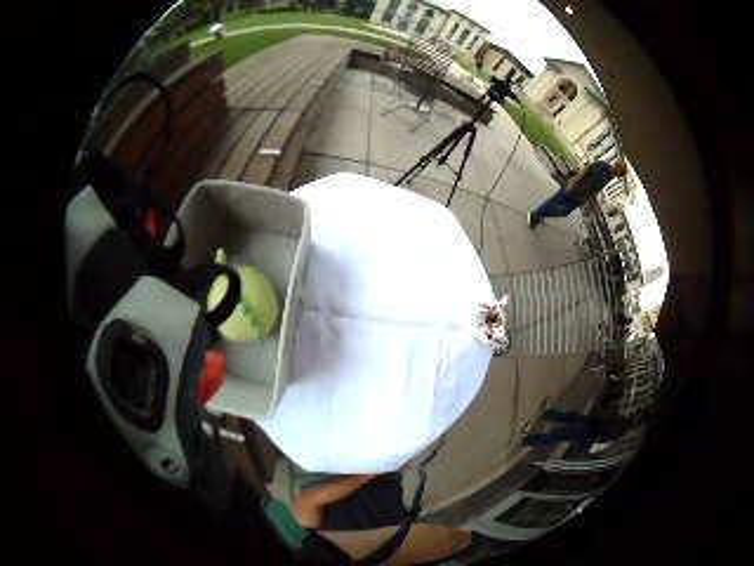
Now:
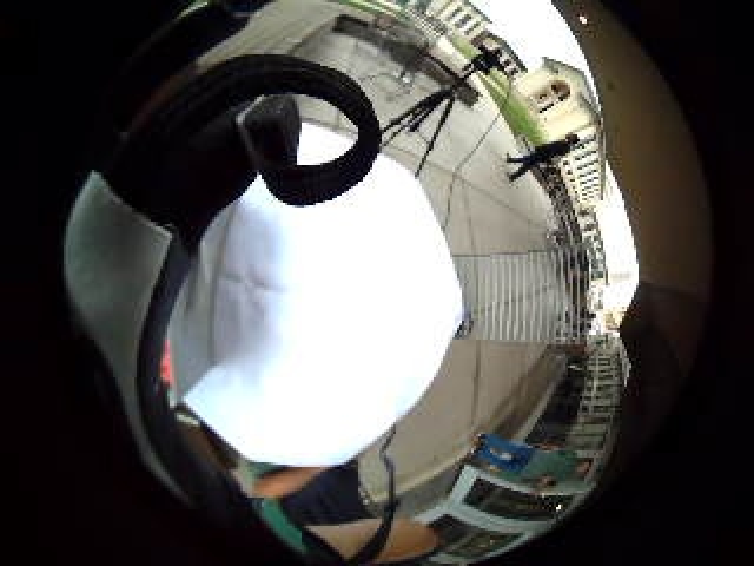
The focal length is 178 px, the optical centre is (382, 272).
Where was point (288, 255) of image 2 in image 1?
[358, 292]
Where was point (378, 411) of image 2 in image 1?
[428, 421]
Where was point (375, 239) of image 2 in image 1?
[425, 274]
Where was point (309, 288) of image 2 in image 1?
[376, 318]
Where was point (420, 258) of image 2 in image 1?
[462, 287]
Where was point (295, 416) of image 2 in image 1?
[358, 425]
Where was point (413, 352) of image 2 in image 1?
[459, 369]
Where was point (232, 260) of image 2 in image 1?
[311, 296]
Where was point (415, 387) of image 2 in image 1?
[461, 400]
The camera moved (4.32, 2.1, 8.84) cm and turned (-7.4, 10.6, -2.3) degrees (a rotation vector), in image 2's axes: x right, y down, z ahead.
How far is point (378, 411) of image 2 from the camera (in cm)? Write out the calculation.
Same point in image 1: (428, 421)
Lens distortion: too large to triangulate
Depth by eye ≈ 35.7 cm
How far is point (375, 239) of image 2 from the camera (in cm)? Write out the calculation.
Same point in image 1: (425, 274)
Lens distortion: small
Without the rotation = (425, 274) rotated by (7.4, -10.6, 2.3) degrees = (392, 252)
Parallax in x = 392 - 375 = 17 px
Pixels from centre = 392 - 382 = 10 px
Depth = (focal length × move right - pixels from centre × move ahead) / parallax = (178 × 4.32 - 10 × 8.84) / 17 = (768.96 - 88.4) / 17 = 680.56 / 17 = 40.0 cm
